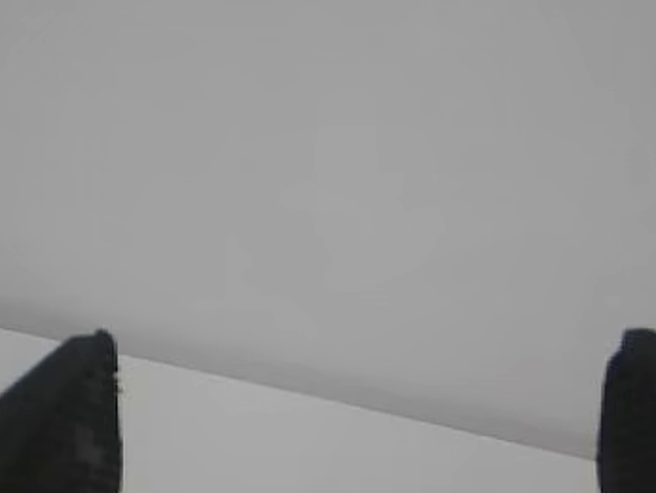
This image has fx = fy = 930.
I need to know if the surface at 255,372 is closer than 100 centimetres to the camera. yes
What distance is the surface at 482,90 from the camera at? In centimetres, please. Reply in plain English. Estimated at 41.3 centimetres.
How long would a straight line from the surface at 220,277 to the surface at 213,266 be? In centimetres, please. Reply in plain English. That's roughly 0.8 centimetres.
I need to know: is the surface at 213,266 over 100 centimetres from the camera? no
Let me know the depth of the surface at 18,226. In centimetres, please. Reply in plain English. Around 52.8 centimetres.
